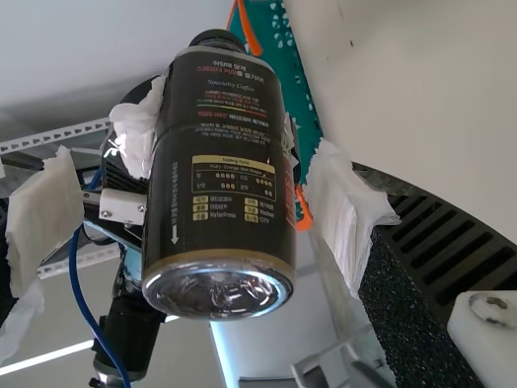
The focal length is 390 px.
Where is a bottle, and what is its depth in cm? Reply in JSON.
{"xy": [220, 184], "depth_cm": 15.0}
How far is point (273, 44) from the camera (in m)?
0.570
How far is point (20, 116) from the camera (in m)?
1.262
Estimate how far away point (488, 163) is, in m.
0.293
